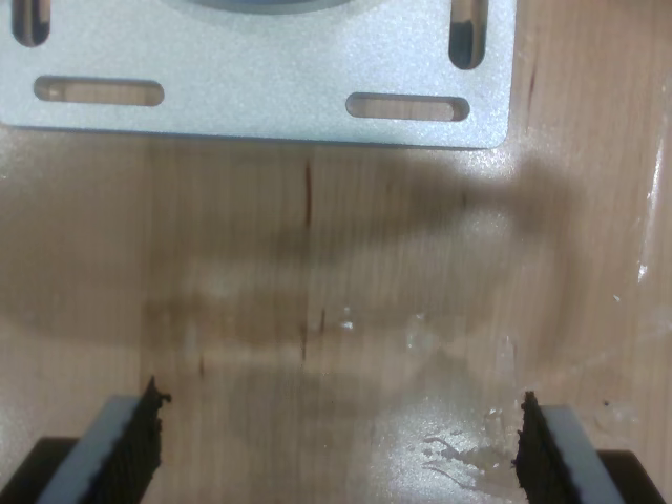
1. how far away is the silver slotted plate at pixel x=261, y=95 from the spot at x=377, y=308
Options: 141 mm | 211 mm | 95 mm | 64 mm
64 mm
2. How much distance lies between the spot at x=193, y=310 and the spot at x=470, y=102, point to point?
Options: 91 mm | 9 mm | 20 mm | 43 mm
91 mm
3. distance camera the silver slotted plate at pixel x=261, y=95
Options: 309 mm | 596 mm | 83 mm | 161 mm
161 mm
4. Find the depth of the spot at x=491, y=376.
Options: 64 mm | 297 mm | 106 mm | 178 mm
178 mm
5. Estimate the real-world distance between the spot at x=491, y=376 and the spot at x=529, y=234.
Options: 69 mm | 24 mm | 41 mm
41 mm
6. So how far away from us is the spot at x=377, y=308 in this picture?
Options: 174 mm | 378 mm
174 mm
